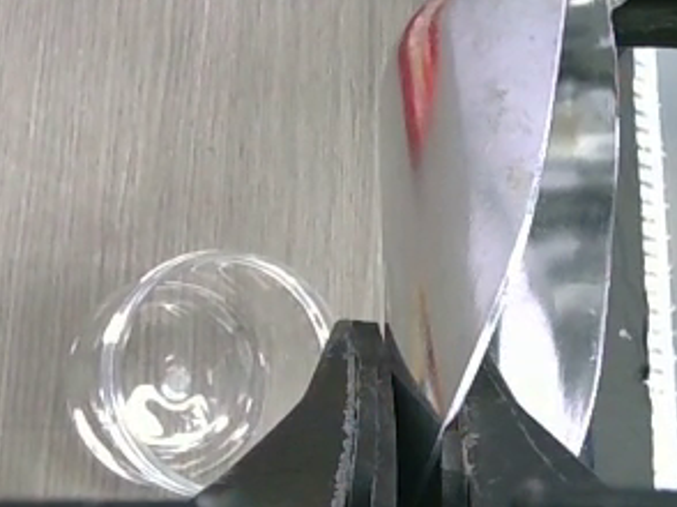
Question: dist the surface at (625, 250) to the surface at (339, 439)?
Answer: roughly 42.8cm

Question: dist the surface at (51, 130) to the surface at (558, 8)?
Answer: roughly 26.4cm

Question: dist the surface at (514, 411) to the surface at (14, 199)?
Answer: roughly 27.9cm

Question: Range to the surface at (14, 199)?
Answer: roughly 34.3cm

